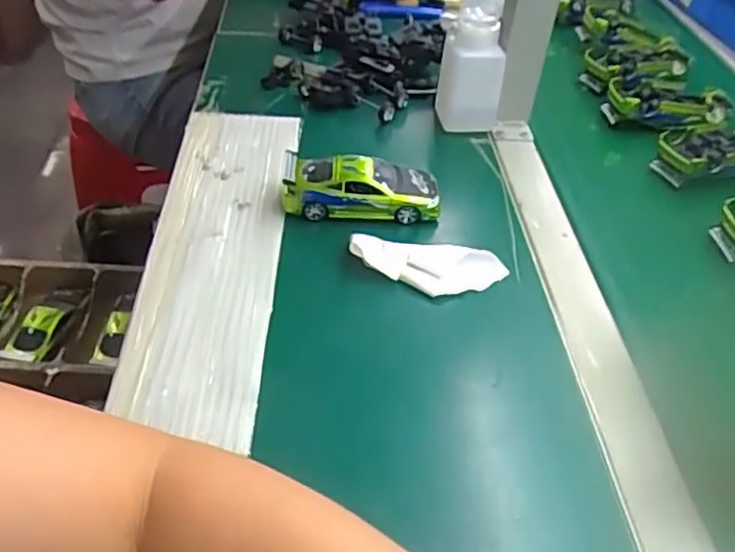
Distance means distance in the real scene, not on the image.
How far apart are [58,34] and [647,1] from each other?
36.03 inches

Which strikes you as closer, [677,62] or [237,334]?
[237,334]

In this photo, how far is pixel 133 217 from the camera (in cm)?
106.2

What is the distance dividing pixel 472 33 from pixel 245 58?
0.962 ft

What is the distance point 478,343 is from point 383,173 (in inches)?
6.77

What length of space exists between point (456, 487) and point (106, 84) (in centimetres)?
89.2

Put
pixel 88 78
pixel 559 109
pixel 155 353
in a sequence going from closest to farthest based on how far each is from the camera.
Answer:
1. pixel 155 353
2. pixel 559 109
3. pixel 88 78

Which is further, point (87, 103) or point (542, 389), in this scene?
point (87, 103)

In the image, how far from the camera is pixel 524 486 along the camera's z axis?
1.500ft

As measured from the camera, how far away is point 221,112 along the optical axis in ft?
2.189

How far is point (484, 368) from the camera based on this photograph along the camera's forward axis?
1.541ft

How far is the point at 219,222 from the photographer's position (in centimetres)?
53.8

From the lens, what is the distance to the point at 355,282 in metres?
0.506

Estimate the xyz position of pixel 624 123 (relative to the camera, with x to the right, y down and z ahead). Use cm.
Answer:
(26.6, -15.8, 67.8)

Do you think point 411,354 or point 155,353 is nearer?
point 155,353

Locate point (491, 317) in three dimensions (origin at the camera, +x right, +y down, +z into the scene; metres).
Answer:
(0.091, 0.030, 0.477)

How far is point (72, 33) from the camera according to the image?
1052mm

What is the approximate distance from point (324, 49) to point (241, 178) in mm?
267

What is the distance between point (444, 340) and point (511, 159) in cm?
23.1

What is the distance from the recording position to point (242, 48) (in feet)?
2.545

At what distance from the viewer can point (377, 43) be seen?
0.726 meters

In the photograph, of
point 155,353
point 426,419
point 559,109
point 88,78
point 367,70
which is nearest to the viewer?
point 155,353

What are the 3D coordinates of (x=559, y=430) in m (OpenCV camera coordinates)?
(0.133, 0.107, 0.452)
